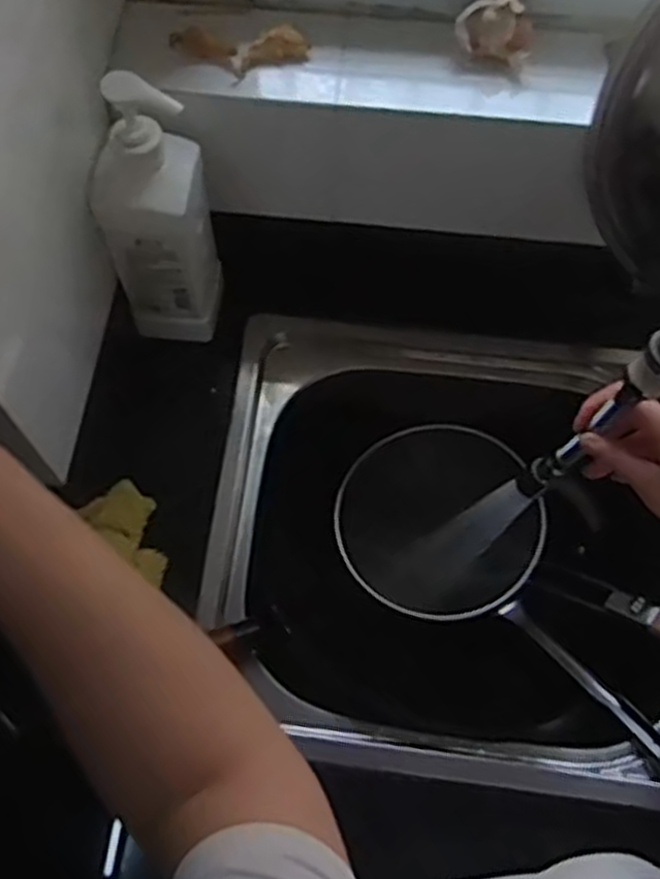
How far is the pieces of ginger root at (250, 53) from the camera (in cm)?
66.3
